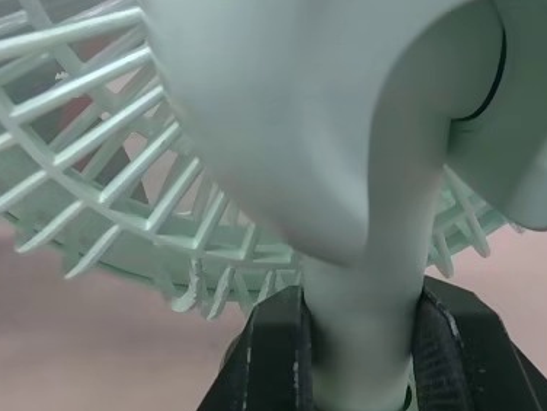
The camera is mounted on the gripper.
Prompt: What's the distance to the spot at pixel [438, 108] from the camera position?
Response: 2.4 inches

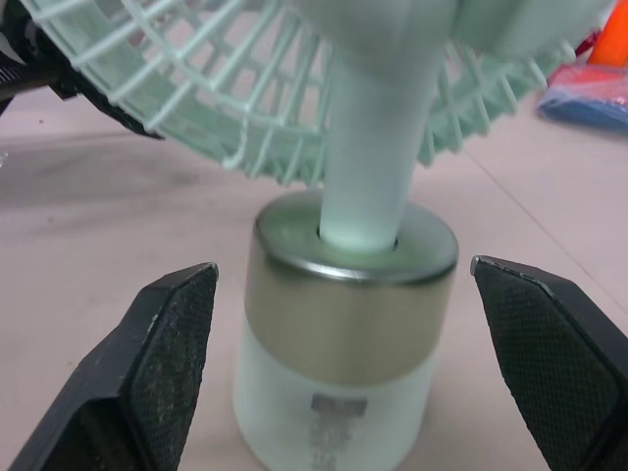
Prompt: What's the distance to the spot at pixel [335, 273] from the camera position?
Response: 3.6 inches

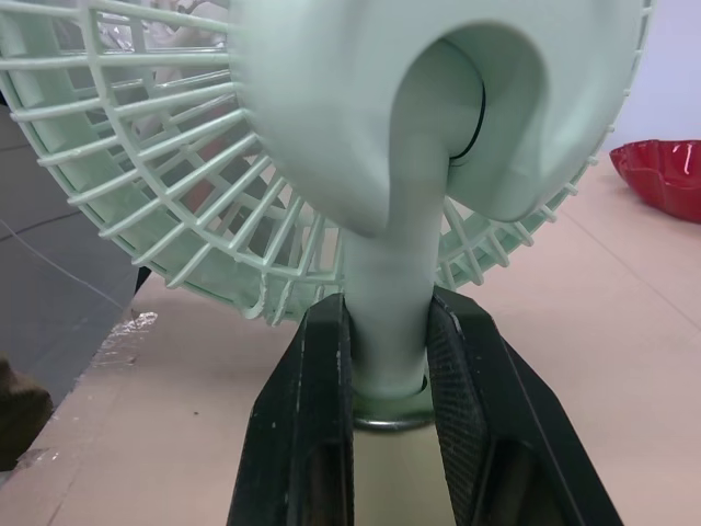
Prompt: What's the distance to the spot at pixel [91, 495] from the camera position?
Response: 6.9 inches

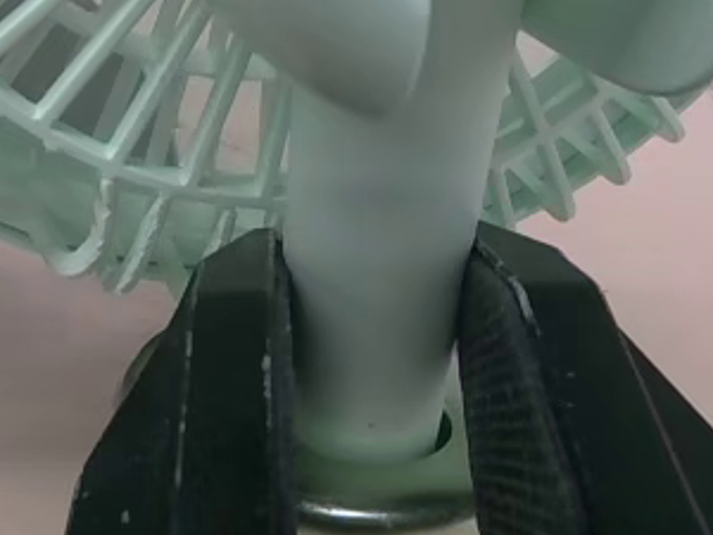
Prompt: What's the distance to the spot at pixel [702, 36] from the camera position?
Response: 2.4 inches

